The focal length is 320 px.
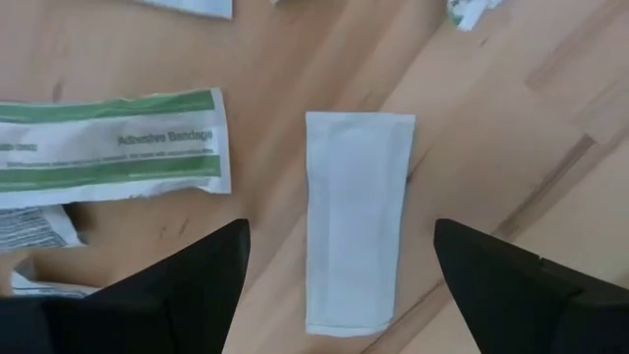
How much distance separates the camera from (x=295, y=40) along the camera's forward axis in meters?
0.089

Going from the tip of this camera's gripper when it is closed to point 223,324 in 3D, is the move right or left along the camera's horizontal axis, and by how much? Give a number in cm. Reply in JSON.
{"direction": "left", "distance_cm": 3.5}

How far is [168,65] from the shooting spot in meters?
0.092

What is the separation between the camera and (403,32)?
0.088 m

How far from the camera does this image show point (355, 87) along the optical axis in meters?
0.094

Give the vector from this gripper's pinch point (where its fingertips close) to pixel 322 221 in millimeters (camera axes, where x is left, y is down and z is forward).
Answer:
(8, -5, 0)

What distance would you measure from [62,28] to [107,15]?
1.4 centimetres

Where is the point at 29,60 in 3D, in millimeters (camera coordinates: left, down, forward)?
(83, -35, 91)

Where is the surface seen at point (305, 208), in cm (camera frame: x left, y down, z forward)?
(0.4, 1.0, 10.8)

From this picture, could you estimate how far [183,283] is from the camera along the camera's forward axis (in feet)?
0.208

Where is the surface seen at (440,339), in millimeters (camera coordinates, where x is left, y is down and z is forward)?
(-51, 66, 130)

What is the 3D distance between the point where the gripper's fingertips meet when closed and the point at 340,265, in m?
0.014

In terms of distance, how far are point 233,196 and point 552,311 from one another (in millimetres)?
89

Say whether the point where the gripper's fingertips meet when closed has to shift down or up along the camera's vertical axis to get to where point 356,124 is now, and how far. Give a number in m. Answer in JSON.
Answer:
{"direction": "up", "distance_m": 0.036}

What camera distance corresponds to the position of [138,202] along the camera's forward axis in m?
0.108

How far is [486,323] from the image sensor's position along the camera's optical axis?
0.081 metres

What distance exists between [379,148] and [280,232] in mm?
45

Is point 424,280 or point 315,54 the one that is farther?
point 424,280

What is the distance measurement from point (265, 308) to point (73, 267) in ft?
0.242

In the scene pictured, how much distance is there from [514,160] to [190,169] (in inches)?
4.10

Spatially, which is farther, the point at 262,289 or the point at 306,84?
the point at 262,289

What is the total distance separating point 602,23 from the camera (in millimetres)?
87

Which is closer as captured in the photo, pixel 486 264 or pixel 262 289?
pixel 486 264

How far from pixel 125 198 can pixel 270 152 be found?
0.174ft

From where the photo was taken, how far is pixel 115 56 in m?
0.091
